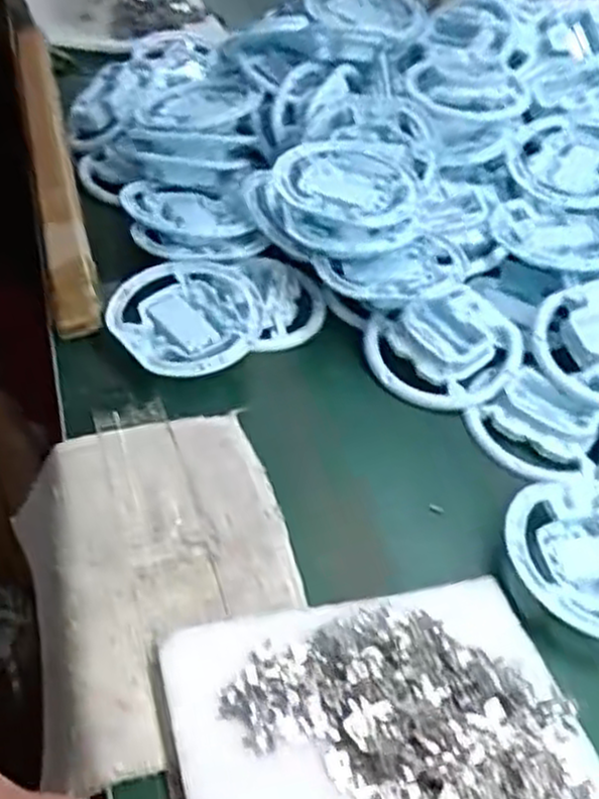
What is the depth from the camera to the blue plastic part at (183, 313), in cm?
54.5
